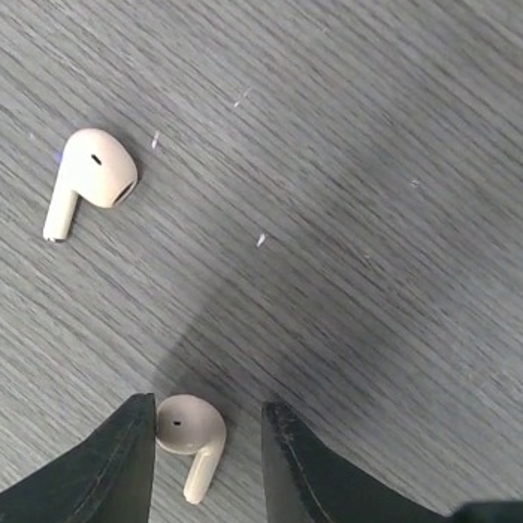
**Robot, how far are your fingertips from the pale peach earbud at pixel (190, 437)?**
0.7 centimetres.

